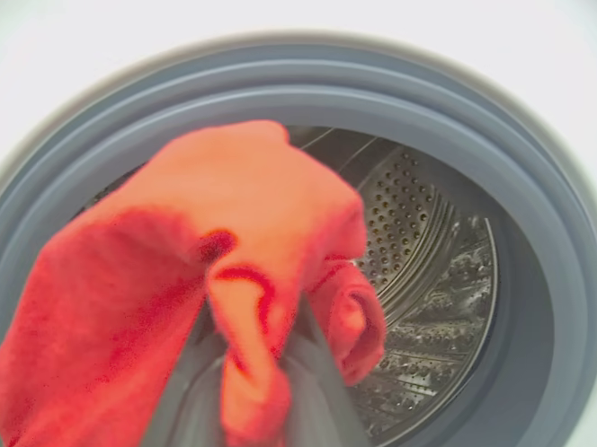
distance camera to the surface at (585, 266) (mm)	218
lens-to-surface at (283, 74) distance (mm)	183
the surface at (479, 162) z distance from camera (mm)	197
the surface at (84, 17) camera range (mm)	170
